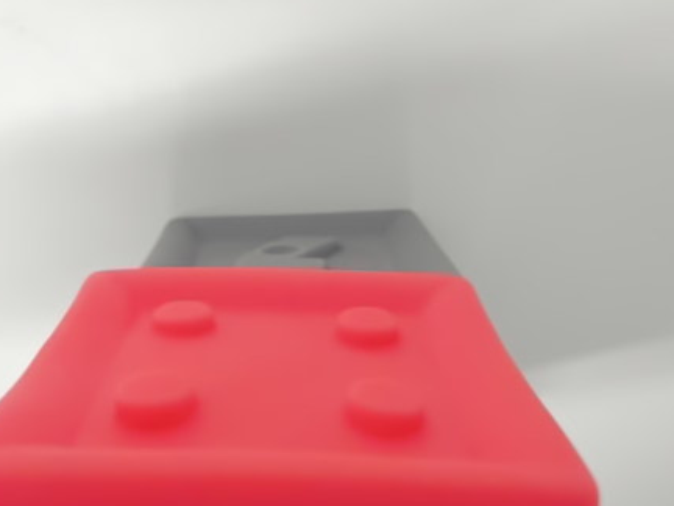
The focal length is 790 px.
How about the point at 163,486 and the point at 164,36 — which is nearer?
the point at 163,486

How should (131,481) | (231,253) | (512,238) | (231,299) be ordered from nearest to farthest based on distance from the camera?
1. (131,481)
2. (231,299)
3. (231,253)
4. (512,238)

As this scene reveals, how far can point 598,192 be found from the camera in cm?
17.5

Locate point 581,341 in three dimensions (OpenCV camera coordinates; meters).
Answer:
(0.055, 0.020, 0.183)

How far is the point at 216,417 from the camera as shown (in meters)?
0.072

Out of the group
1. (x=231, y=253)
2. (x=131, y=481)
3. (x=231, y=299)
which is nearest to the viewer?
(x=131, y=481)

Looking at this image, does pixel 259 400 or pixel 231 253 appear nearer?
pixel 259 400

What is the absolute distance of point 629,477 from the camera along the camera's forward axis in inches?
7.60

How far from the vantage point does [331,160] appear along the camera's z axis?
170mm

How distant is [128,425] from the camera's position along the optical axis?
70 millimetres

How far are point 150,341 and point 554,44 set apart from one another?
0.115m

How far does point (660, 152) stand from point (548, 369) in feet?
0.174

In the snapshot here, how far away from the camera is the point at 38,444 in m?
0.067

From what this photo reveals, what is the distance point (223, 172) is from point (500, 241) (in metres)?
0.062

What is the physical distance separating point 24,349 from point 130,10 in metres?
0.079

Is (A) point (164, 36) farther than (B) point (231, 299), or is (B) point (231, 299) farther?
(A) point (164, 36)

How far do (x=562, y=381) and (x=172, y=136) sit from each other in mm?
104

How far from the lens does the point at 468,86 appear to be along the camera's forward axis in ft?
0.549

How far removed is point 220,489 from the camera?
0.065 metres

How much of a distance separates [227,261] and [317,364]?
2.78 inches

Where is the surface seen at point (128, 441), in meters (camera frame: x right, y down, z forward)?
(-0.018, 0.017, 0.068)

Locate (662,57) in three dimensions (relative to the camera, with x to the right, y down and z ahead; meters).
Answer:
(0.066, -0.040, 0.168)

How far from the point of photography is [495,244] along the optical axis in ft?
0.579
